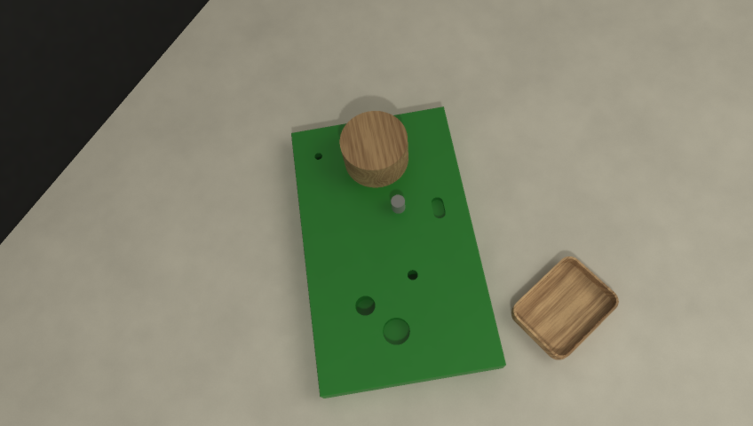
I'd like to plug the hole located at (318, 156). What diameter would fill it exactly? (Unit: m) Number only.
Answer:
0.006
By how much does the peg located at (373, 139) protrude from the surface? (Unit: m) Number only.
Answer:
0.031
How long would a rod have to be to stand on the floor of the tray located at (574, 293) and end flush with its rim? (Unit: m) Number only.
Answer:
0.010
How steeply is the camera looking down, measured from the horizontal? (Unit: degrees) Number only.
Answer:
67
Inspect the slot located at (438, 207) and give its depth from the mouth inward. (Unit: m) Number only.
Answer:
0.005
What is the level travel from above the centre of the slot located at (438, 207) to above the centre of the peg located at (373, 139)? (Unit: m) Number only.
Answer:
0.067
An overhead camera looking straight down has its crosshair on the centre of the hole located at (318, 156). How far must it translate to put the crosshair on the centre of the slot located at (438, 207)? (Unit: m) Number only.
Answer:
0.109
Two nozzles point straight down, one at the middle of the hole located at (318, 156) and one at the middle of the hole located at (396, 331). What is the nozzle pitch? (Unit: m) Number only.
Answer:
0.159
